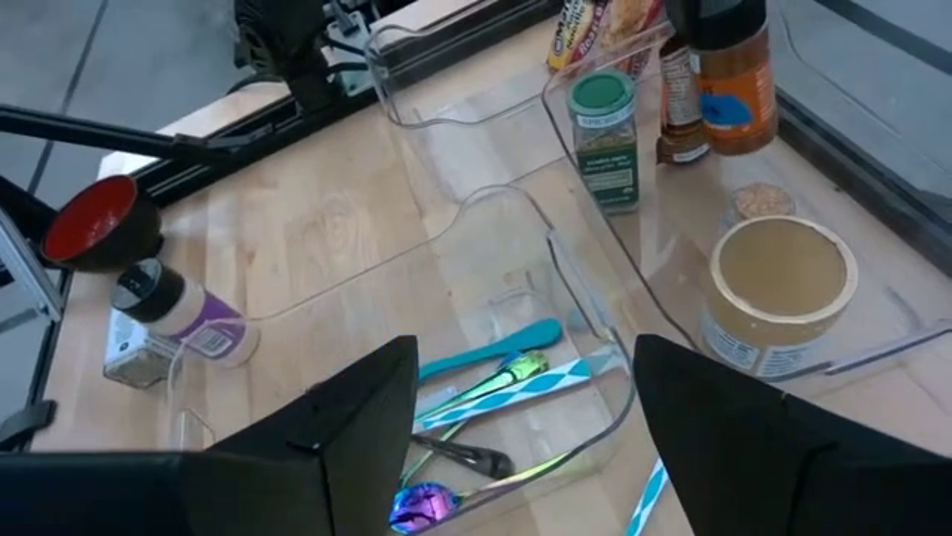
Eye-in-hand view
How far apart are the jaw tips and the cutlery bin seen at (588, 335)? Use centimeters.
25
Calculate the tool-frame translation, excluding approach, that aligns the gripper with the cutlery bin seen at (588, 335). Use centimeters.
7 right; 11 down
